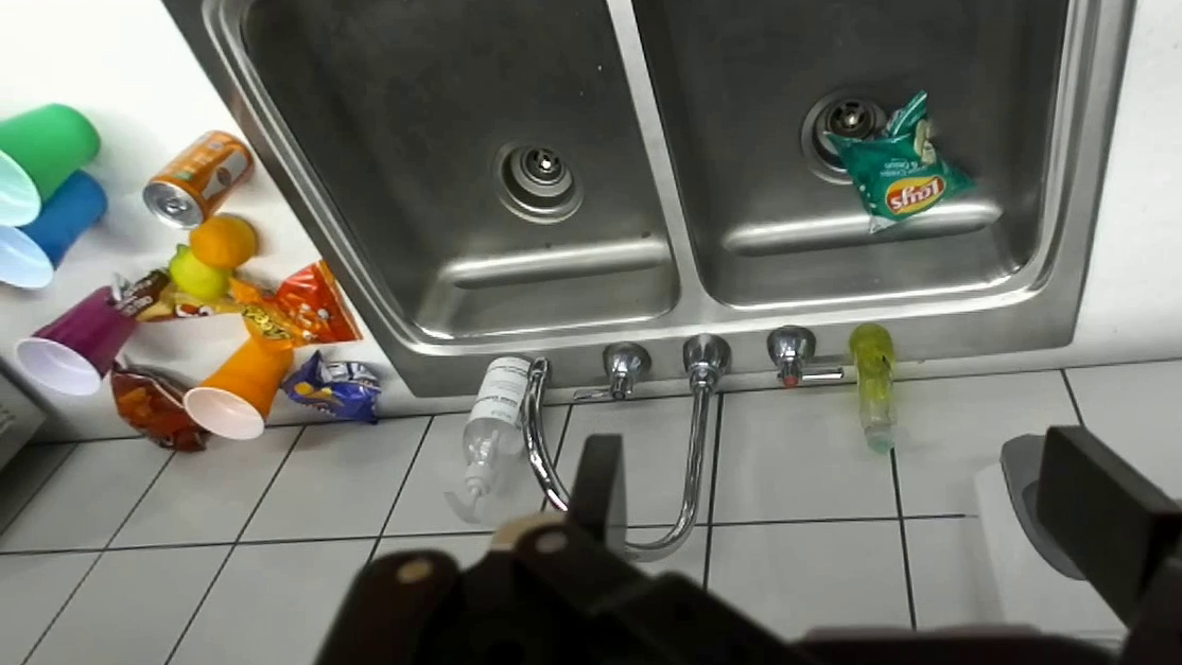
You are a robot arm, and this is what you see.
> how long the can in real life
approx. 0.112 metres
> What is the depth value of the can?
approx. 0.735 metres
